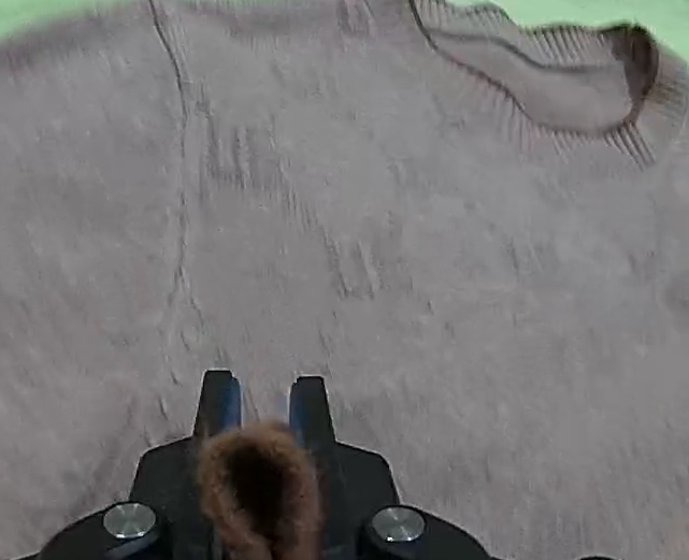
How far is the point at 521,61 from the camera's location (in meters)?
0.266

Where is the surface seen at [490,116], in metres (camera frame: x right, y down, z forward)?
(0.057, -0.062, 0.246)

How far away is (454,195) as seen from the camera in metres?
0.219

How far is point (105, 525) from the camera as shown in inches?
3.03

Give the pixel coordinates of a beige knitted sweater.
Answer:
(385, 233)

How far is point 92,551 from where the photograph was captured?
2.84 inches

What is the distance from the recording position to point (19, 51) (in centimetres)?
18.5

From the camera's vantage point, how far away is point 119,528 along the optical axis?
7.7 centimetres

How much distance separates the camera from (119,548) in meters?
0.074

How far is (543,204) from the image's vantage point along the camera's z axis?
0.737ft
